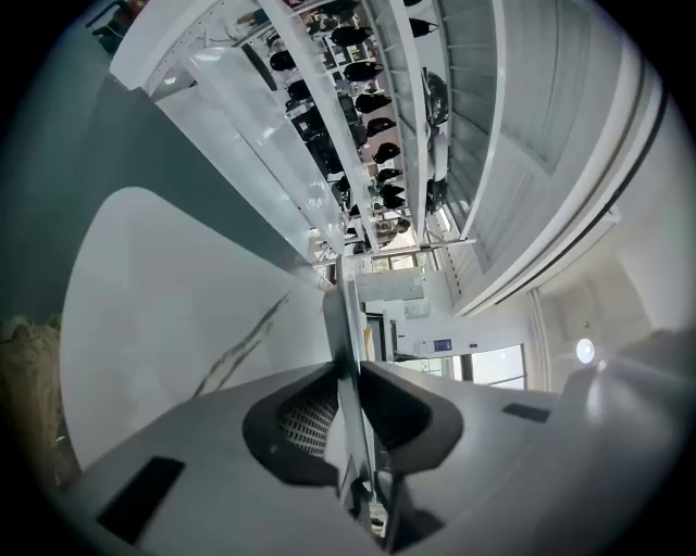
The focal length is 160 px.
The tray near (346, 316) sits 0.10 m from the camera.
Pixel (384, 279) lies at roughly 4.38 m from the camera.
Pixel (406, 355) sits 3.70 m from the camera.
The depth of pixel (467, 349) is 3.33 m.
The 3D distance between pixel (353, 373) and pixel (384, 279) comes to 4.41 m.
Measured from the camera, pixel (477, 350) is 3.22 m away.
